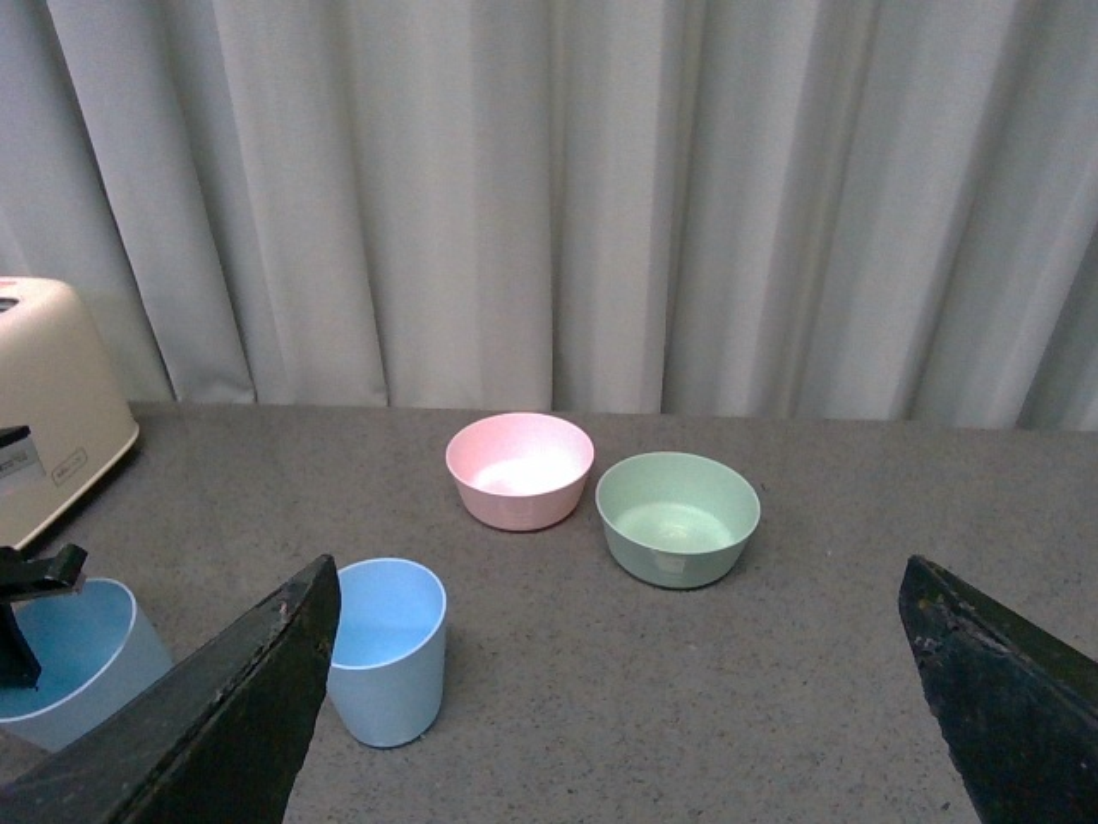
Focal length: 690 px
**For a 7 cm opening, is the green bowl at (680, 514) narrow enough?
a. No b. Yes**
a

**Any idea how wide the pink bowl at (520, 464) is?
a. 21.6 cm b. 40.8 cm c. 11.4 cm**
c

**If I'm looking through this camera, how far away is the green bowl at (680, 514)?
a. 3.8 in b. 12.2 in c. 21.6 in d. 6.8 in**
c

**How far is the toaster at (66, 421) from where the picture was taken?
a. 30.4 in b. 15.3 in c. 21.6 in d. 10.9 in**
c

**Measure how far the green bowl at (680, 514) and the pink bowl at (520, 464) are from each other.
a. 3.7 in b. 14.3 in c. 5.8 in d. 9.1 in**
c

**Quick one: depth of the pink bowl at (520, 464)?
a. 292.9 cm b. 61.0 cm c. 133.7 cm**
b

